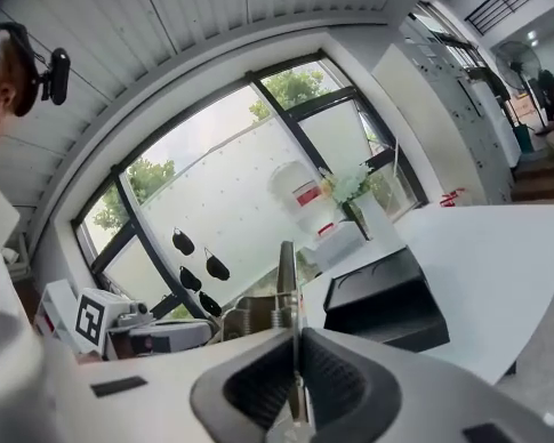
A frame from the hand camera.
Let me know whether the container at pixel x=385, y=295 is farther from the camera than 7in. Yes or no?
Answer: Yes
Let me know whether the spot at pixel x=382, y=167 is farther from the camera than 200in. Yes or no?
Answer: No
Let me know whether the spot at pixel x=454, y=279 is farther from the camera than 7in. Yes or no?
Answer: Yes
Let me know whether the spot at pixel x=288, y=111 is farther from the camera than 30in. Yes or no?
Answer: Yes
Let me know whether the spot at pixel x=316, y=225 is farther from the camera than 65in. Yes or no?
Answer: No
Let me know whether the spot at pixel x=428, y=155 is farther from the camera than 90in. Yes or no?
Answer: No
